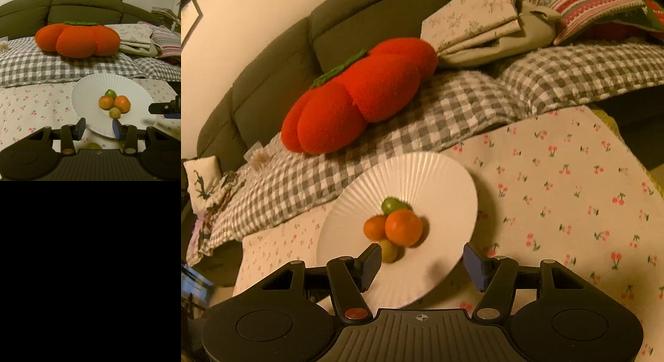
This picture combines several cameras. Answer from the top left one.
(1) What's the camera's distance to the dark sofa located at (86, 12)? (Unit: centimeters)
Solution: About 61.7 cm.
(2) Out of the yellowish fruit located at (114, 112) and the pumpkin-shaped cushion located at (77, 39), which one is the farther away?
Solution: The pumpkin-shaped cushion.
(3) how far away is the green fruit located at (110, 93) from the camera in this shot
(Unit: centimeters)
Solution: About 27.4 cm.
